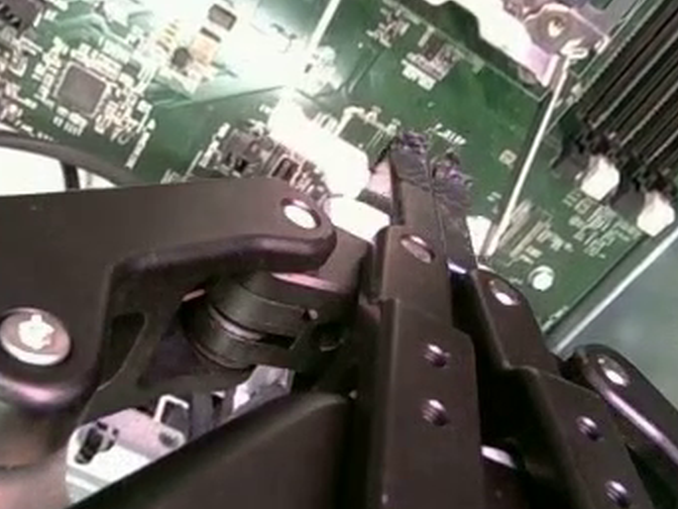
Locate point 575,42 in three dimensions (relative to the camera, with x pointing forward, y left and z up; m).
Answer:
(0.203, -0.061, 0.055)

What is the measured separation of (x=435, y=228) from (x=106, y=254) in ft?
0.224

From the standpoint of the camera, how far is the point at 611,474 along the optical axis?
8.6cm

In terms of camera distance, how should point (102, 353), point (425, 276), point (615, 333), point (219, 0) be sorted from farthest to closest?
point (615, 333) > point (219, 0) > point (425, 276) > point (102, 353)

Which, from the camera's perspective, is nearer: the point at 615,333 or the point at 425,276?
the point at 425,276

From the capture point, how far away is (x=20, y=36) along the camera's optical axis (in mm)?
211

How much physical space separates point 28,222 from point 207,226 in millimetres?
24

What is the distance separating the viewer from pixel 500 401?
0.337ft

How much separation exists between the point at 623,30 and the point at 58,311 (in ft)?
0.575

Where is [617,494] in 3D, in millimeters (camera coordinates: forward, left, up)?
(85, -30, -26)

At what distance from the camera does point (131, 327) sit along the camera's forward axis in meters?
0.098

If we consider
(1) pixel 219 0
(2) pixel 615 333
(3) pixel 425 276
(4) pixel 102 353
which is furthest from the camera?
(2) pixel 615 333

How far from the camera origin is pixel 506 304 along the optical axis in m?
0.126

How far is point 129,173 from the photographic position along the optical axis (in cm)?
22.2

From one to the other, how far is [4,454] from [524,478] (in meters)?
0.056

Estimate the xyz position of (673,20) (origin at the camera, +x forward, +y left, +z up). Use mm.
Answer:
(200, -86, 60)

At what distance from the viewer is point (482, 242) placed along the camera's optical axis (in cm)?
24.2

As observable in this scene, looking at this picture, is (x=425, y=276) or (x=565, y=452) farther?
(x=425, y=276)

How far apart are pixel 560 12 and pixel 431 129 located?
4.7 centimetres

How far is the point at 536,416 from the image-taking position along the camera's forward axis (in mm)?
94

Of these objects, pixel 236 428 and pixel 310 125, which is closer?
pixel 236 428

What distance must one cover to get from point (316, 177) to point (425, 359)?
0.471 feet

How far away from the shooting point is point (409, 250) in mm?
125
